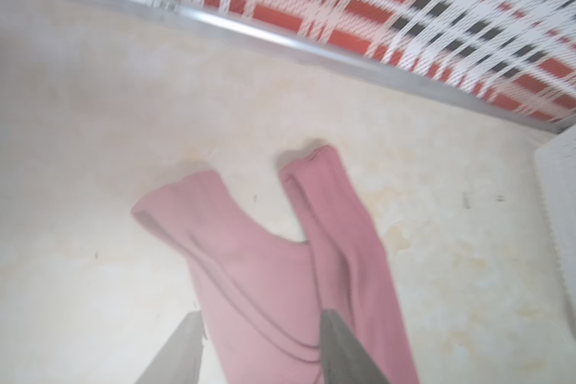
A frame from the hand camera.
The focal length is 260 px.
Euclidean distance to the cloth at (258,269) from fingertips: 13.0cm
